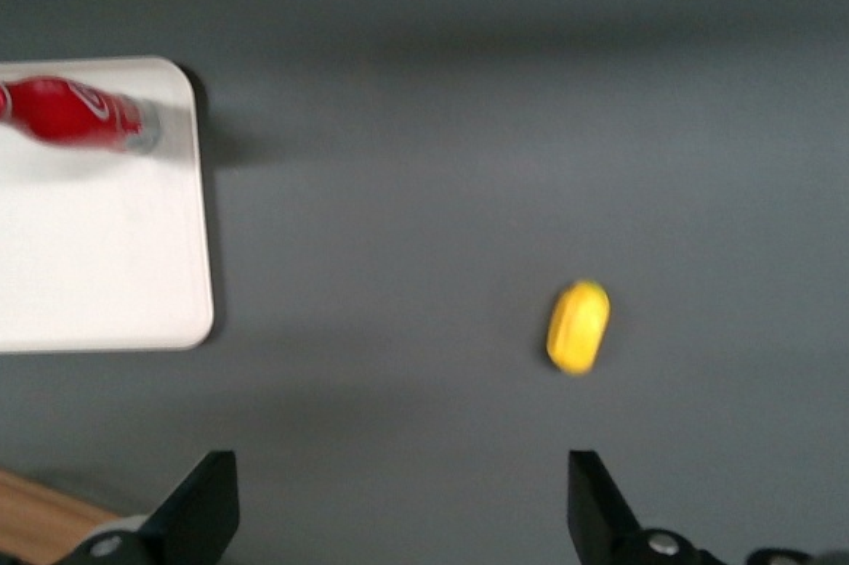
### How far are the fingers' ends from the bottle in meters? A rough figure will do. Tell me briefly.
0.38m in a straight line.

